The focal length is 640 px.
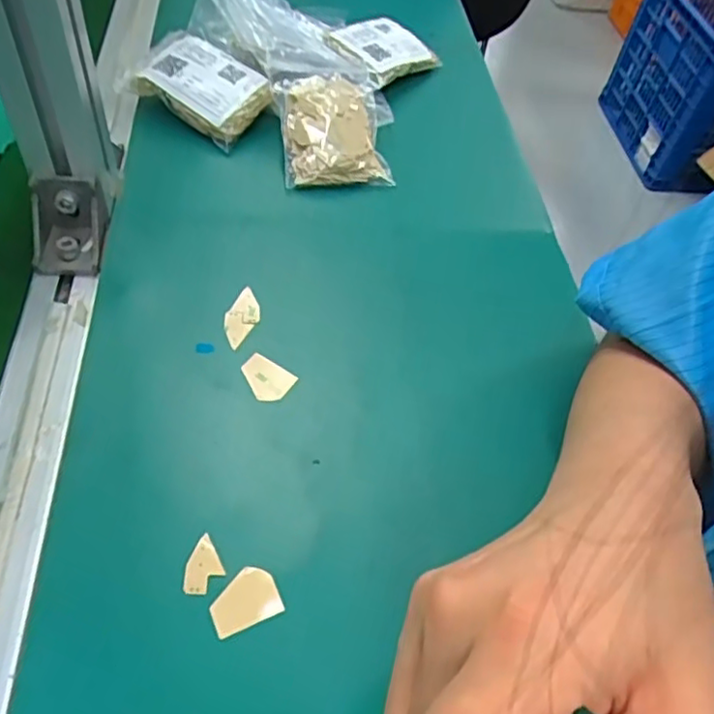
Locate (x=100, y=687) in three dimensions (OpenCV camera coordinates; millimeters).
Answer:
(-102, 131, 256)

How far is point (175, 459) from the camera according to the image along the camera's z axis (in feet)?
1.048

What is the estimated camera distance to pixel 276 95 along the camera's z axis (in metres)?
0.473

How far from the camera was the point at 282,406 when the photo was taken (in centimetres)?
34.4

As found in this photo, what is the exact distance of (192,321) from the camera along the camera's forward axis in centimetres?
37.8

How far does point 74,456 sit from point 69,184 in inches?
6.42

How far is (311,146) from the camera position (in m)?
0.450

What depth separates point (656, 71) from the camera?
147.3cm

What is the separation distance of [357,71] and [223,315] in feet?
0.818

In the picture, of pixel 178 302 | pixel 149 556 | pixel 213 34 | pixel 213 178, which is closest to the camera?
pixel 149 556

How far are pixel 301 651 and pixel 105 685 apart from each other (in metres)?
0.079

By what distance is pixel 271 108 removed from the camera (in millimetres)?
483

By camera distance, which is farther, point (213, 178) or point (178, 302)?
point (213, 178)

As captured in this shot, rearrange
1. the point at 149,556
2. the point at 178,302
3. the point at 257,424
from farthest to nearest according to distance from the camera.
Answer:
1. the point at 178,302
2. the point at 257,424
3. the point at 149,556

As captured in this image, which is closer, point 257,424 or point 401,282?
point 257,424

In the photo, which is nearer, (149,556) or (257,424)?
(149,556)

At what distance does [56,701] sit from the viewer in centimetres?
25.1

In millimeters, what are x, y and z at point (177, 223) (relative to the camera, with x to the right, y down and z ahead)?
(-119, -89, 427)

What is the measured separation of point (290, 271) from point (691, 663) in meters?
0.303

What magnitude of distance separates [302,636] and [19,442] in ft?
0.542

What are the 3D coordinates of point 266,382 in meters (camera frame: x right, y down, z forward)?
(-0.049, 0.014, 0.351)

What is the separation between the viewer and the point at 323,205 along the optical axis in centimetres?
43.7

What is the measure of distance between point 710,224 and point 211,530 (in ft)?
0.838
